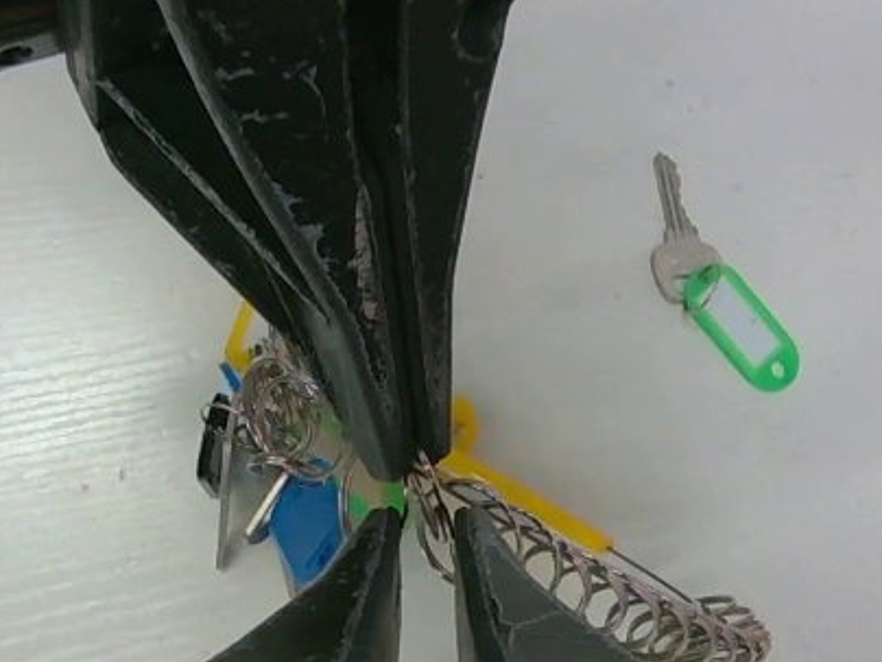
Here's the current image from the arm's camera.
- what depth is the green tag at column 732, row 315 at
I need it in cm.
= 27.8
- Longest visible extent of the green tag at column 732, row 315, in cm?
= 4.6
